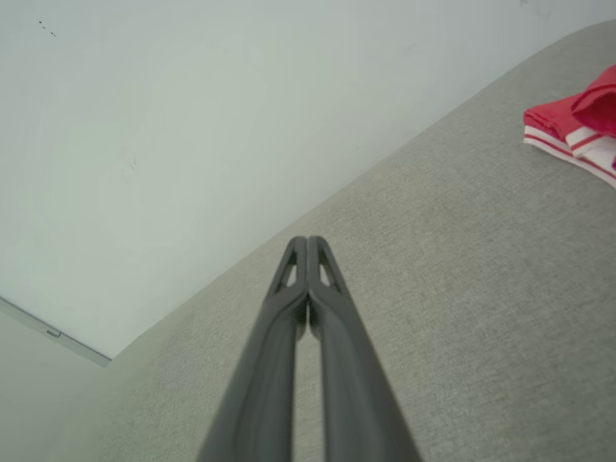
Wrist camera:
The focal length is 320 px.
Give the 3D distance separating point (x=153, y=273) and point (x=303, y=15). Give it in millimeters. approx. 683 millimeters
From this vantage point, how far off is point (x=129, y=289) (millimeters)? approx. 841 millimeters
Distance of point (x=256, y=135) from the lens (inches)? approx. 24 inches
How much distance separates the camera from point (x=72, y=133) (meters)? approx. 0.62 meters
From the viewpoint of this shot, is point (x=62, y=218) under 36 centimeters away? no
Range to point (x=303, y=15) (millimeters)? approx. 507 millimeters
